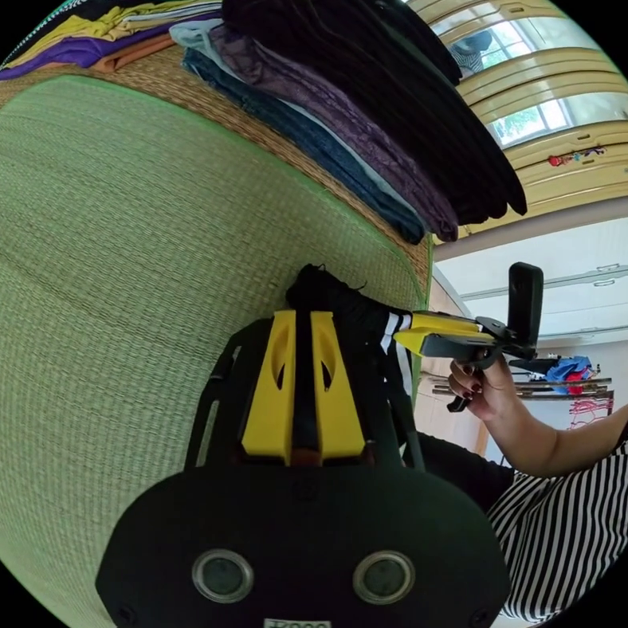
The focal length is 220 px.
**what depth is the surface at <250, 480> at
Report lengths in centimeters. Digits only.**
4.6

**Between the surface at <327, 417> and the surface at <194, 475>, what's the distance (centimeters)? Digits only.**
4.4

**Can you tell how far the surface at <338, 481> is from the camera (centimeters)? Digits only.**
4.7

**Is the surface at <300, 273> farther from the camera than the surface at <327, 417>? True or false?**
true

